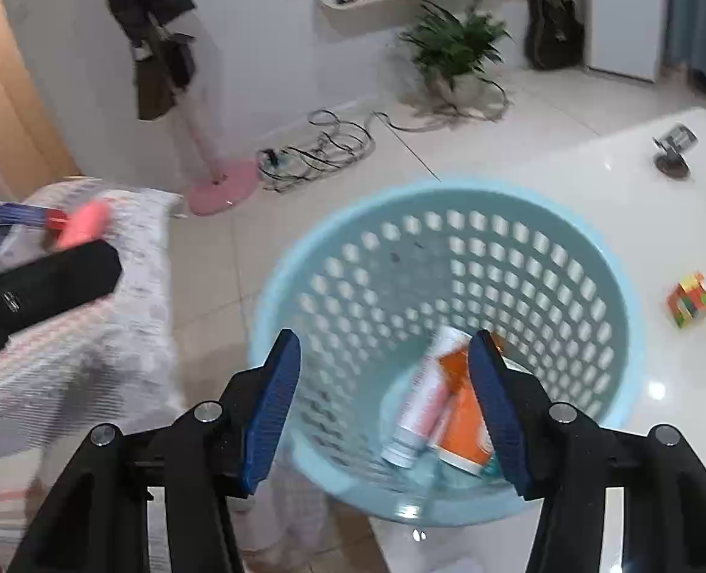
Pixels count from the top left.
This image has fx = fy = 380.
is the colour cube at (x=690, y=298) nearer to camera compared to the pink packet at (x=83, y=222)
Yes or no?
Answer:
No
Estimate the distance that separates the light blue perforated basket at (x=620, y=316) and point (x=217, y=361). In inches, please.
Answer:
41.8 in
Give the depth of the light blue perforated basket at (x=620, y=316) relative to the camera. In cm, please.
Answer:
20.2 cm
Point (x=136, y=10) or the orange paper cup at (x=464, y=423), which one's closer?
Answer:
The orange paper cup at (x=464, y=423)
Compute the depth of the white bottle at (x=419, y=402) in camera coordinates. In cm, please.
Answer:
37.0 cm
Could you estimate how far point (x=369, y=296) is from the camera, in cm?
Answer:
36.3 cm
